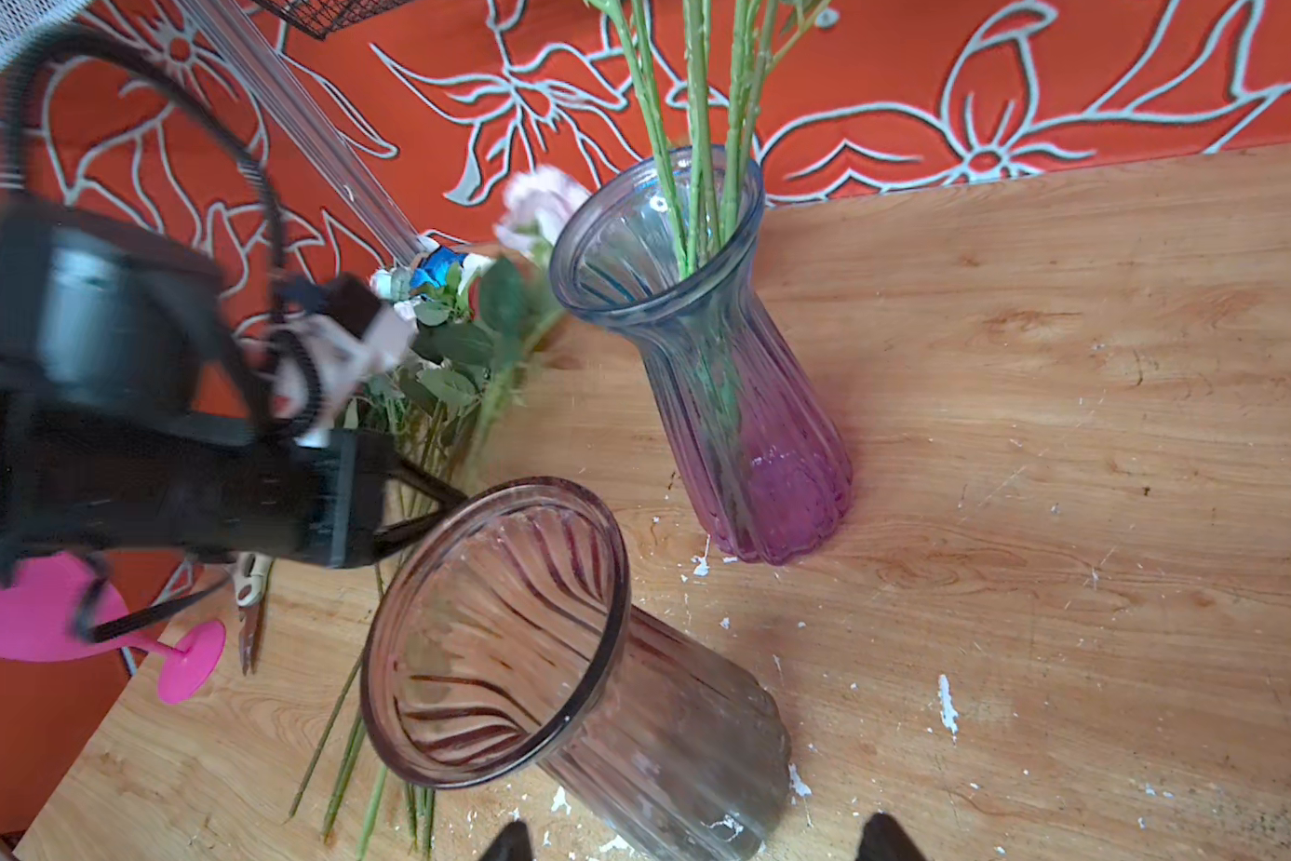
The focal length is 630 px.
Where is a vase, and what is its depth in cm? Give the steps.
Position in the image: (760, 456)
Opposite edges: (636, 166), (758, 560)
Apparent size = √((758 − 636)² + (560 − 166)²) = 412 px
Real size ≈ 22.2 cm
Distance = focal length × real size ÷ apparent size = 630 × 22.2 ÷ 412 = 33.9 cm
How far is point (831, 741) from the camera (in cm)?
35.0
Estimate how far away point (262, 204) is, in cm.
72.7
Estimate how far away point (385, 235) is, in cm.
85.6
